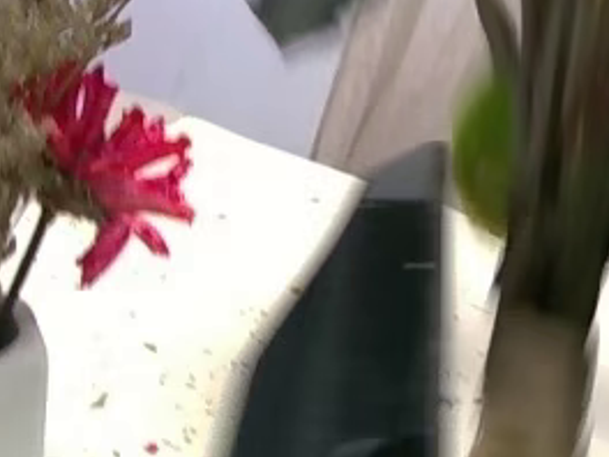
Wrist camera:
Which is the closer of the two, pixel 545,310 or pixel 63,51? Pixel 545,310.
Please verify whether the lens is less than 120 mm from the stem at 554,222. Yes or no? Yes.
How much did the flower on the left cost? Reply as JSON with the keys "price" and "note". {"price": null, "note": "The photo can't show what the flower cost."}
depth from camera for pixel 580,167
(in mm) 86 mm.
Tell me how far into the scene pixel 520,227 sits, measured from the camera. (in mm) 92 mm.
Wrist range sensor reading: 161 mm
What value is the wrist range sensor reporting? The wrist range sensor is reporting 161 mm.
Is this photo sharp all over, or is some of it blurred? Some of it is blurred, especially the things on the right side.
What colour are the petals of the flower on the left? Pinkish red
